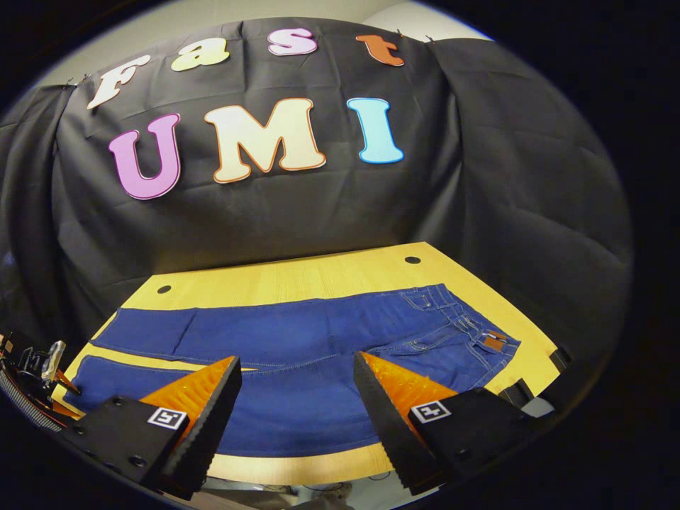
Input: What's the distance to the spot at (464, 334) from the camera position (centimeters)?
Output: 37.1 centimeters
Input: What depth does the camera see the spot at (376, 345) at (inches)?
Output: 14.7 inches
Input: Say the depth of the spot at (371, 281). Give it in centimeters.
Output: 57.3 centimeters
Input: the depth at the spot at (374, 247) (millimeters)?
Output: 737 millimeters
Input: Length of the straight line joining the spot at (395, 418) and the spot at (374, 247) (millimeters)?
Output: 678 millimeters
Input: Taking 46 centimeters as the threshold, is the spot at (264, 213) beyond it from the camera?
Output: yes
